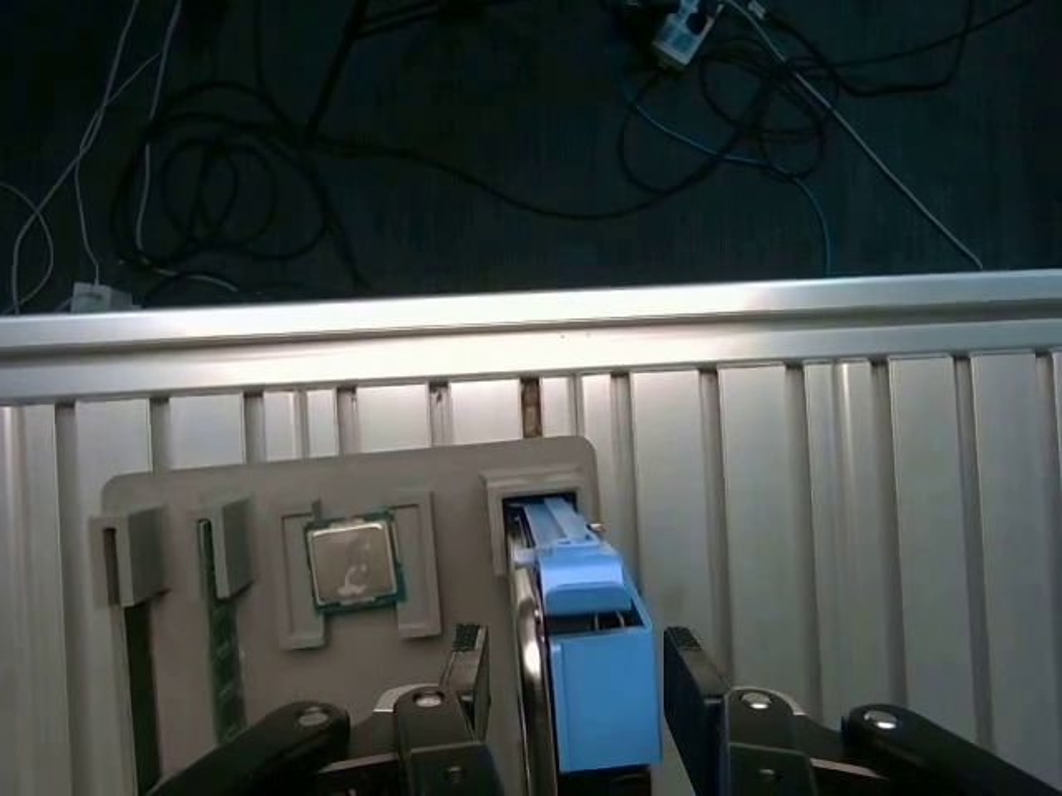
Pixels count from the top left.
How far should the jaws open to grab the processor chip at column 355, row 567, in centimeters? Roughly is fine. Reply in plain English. A grasp on the processor chip at column 355, row 567 requires a jaw opening of about 3cm.
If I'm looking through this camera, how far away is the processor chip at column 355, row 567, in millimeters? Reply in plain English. Looking through the camera, the processor chip at column 355, row 567 is about 262mm away.
